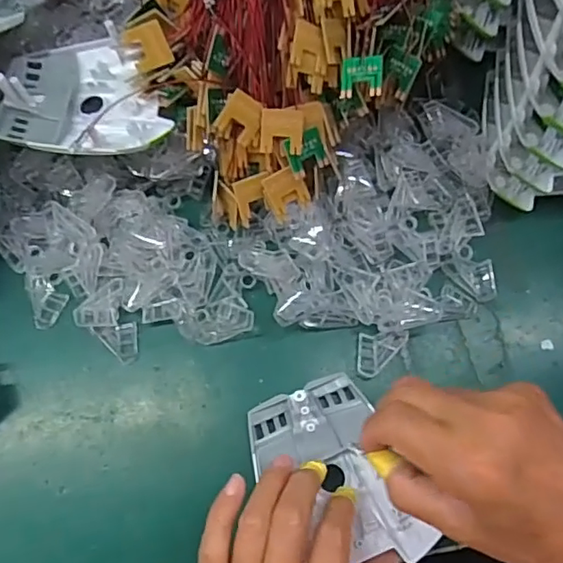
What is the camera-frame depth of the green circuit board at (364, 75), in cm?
33.3
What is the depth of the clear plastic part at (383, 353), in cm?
35.2
